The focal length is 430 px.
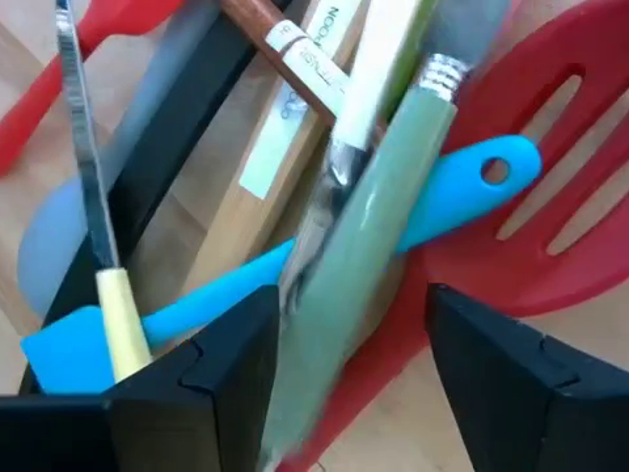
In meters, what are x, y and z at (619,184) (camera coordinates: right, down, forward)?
(0.074, -0.013, 0.101)

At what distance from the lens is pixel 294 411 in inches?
4.23

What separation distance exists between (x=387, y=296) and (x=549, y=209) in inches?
1.80

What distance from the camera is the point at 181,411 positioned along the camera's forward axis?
0.156 ft

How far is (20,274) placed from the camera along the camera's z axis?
0.202m

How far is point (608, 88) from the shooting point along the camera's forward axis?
9.4 centimetres

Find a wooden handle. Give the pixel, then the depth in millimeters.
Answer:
[286, 137], 127 millimeters

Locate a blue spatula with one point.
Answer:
(207,308)

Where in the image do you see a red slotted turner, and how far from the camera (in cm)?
(612, 157), 9.4 cm

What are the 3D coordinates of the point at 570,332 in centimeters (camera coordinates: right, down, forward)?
(6.8, 2.5, 11.0)

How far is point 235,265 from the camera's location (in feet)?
0.465

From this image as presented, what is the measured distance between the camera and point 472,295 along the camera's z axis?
0.339 feet

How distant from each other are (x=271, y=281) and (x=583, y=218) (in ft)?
0.274

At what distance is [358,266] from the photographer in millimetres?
102

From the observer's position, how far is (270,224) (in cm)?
14.1

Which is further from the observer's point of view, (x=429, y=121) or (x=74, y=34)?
(x=74, y=34)

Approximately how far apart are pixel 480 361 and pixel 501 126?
0.060 metres

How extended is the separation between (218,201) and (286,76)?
0.058 metres

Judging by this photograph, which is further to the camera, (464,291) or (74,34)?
(74,34)

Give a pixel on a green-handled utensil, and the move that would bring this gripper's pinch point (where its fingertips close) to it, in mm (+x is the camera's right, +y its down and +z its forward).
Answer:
(357, 249), offset (-2, -15, -7)

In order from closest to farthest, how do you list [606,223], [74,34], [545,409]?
[545,409], [606,223], [74,34]
